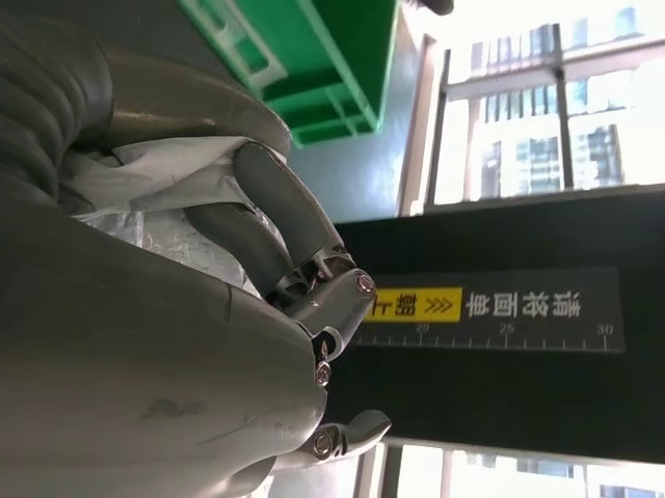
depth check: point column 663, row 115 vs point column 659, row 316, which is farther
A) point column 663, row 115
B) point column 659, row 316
A
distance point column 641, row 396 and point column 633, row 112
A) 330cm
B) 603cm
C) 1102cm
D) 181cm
A
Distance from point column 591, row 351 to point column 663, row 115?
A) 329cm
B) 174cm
A
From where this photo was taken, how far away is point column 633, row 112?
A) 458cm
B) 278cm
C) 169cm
B
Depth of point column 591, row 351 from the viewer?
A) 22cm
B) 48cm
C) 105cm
A
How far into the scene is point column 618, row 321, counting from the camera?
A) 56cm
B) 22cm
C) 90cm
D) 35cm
B
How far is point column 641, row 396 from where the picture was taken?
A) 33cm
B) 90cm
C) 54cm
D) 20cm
D
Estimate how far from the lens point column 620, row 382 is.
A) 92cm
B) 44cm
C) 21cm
C
